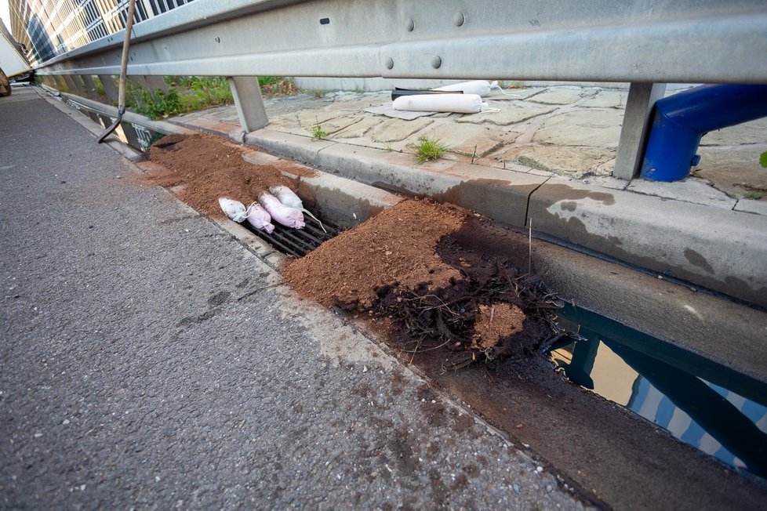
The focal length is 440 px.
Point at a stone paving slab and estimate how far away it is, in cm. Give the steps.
Position in the image: (558, 158)
Edges: (498, 156), (613, 157)
Apparent span = √((613 - 498)² + (157 - 156)²) = 115 px
Real span ≈ 33.8 cm
Distance = focal length × real span / apparent span = 440 × 33.8 / 115 = 129.3 cm
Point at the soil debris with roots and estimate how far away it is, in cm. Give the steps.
Position in the image: (432, 284)
Edges: (288, 262), (559, 328)
Apparent span = √((559 - 288)² + (328 - 262)²) = 279 px
Real span ≈ 65.8 cm
Distance = focal length × real span / apparent span = 440 × 65.8 / 279 = 103.8 cm
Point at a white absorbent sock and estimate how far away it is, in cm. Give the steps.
Position in the image: (441, 103)
Edges: (392, 103), (486, 103)
Apparent span = 486 - 392 = 94 px
Real span ≈ 42.8 cm
Distance = focal length × real span / apparent span = 440 × 42.8 / 94 = 200.3 cm
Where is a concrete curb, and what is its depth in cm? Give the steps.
Position in the image: (412, 176)
Edges: (245, 136), (528, 197)
Apparent span = √((528 - 245)² + (197 - 136)²) = 289 px
Real span ≈ 88.8 cm
Distance = focal length × real span / apparent span = 440 × 88.8 / 289 = 135.2 cm
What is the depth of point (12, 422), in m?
0.819
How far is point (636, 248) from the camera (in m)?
0.962
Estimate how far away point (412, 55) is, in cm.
107.3
